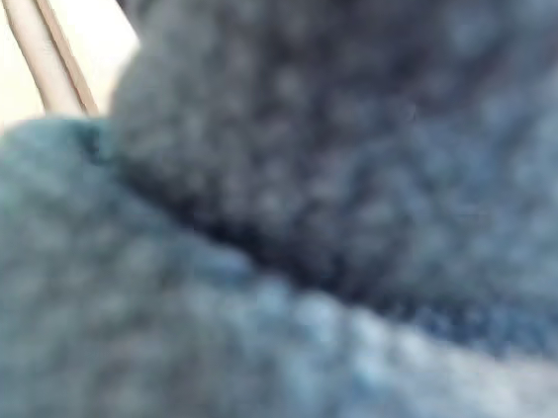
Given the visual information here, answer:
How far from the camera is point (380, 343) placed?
44mm

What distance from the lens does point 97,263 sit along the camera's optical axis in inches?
2.01

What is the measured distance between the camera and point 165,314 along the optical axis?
0.048 meters

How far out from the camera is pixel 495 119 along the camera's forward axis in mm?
38

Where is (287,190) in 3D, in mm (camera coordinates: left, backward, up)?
(-1, -47, 3)

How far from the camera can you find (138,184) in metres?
0.055

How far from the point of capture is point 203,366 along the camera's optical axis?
0.043 meters

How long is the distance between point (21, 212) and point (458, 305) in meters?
0.074

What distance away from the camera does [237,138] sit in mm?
47

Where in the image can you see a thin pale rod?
[38,44]

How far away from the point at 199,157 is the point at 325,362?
3.7cm

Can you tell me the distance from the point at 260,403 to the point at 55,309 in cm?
3.5

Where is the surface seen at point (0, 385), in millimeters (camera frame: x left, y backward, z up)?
(39, -43, -25)

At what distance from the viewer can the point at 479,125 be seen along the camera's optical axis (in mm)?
39

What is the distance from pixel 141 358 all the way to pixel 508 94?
63 mm
